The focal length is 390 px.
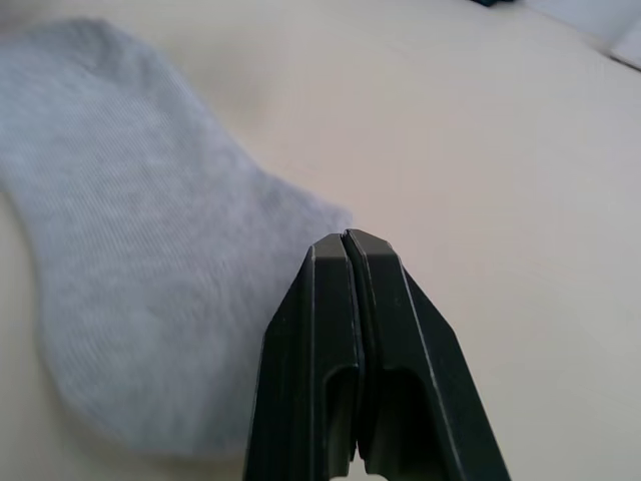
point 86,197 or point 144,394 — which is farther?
point 86,197

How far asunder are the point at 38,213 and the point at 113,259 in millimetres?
31

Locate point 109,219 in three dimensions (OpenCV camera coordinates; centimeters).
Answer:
(-5.8, -0.4, 10.7)

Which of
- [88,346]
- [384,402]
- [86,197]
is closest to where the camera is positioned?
[384,402]

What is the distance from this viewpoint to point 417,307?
65 millimetres

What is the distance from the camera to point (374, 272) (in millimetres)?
70

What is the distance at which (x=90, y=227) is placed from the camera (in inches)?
4.16

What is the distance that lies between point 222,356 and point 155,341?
0.050ft

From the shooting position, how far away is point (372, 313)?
0.063 metres

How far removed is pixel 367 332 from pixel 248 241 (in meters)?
0.054

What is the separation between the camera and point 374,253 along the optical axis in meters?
0.075

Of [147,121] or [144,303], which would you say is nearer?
[144,303]

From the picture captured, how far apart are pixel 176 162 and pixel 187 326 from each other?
63 millimetres

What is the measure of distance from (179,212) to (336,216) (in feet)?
0.150

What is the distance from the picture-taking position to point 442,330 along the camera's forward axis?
6.3 centimetres

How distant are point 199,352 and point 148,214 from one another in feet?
0.147

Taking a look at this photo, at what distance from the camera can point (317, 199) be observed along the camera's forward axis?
0.124 meters

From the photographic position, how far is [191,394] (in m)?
0.080

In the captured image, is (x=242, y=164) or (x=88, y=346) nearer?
(x=88, y=346)

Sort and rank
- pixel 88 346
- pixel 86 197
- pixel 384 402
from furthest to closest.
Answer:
pixel 86 197 > pixel 88 346 > pixel 384 402

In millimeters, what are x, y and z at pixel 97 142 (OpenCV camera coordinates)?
(-78, -33, 137)

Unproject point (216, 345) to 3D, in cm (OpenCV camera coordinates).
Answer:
(-2.3, 2.4, 8.8)

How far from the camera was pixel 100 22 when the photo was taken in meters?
0.179
